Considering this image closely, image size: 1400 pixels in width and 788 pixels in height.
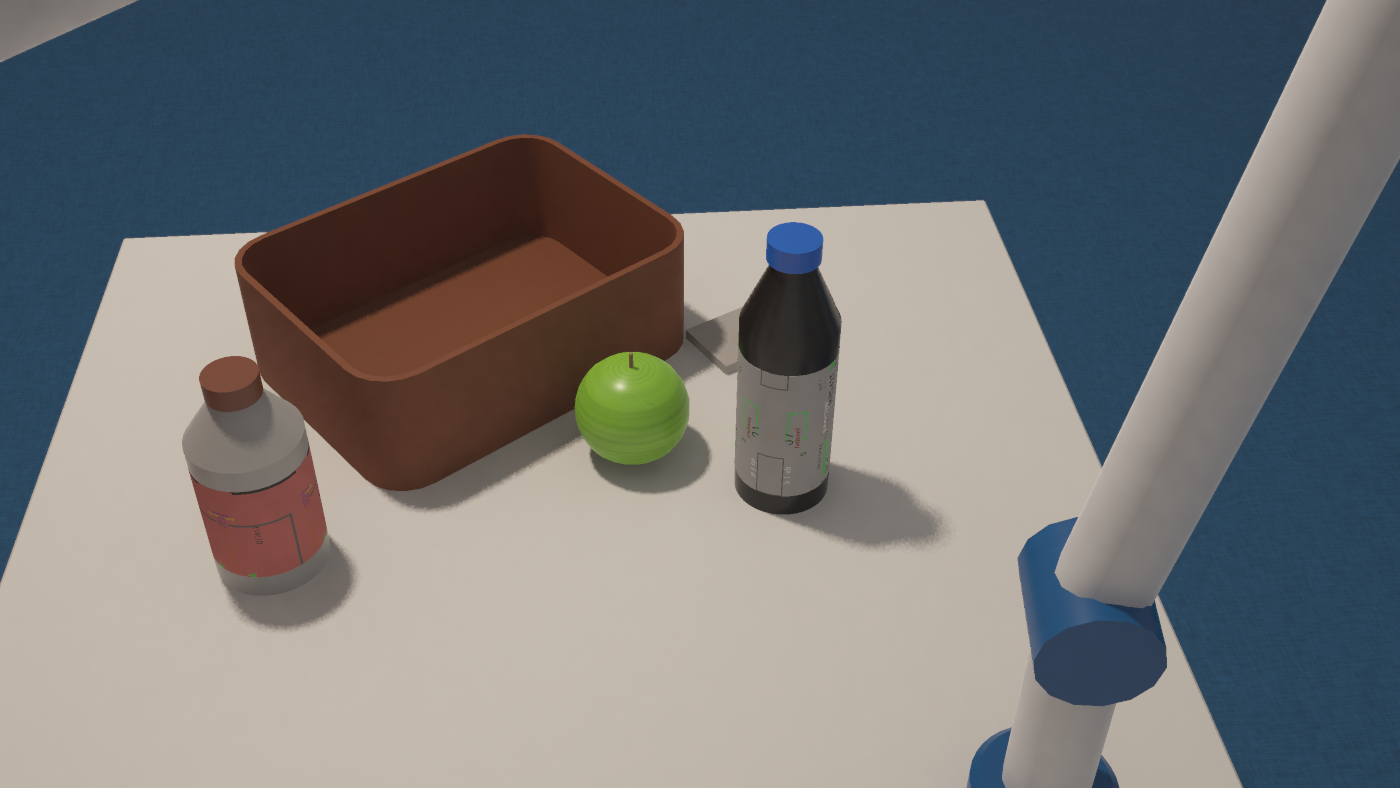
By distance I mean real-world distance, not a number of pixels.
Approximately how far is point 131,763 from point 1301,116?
0.610 m

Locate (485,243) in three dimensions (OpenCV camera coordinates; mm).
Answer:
(-155, -109, 1086)

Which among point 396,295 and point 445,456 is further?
point 396,295

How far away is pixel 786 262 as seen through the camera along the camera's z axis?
788 mm

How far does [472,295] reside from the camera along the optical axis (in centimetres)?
104.7

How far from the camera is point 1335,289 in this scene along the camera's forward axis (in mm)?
2399

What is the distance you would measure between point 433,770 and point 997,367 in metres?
0.461

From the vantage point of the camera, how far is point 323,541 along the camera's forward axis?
84.5 cm

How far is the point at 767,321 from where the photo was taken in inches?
31.78

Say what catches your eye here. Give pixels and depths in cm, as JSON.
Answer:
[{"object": "bottle", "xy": [255, 482], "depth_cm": 78.2}]

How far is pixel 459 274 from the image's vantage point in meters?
1.066

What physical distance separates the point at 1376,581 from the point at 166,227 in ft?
6.310

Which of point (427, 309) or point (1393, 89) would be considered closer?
point (1393, 89)

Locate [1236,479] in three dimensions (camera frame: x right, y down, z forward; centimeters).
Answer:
(73.4, 11.7, 205.6)

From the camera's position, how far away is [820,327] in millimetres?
809

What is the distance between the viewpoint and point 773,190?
2613 millimetres

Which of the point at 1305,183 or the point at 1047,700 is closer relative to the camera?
the point at 1305,183

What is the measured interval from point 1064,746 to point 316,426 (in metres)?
0.505
